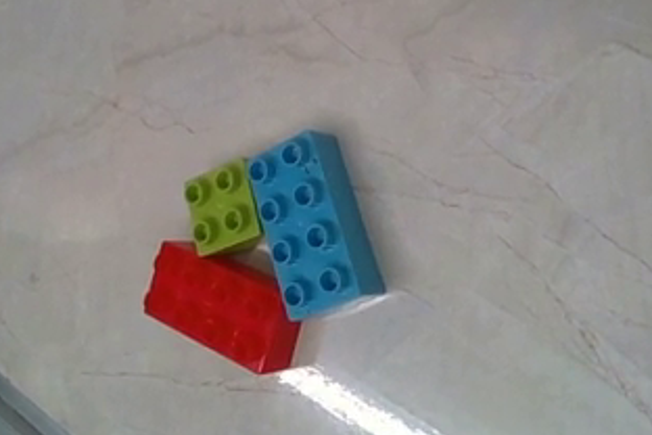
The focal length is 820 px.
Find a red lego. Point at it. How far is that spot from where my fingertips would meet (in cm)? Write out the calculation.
Where the fingertips would meet: at (277, 425), depth ≈ 9.3 cm
Red lego: at (220, 302), depth ≈ 31.7 cm
Ahead = object depth - fingertip depth = 31.7 - 9.3 = 22.4 cm
Right of the fingertips ≈ -1.8 cm
Down from the fingertips ≈ 3.7 cm
Total distance = √(ahead² + right² + down²) = √(22.4² + (-1.8)² + 3.7²) = 22.8 cm
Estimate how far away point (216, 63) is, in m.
0.360
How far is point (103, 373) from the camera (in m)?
0.374
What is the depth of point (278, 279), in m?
0.303
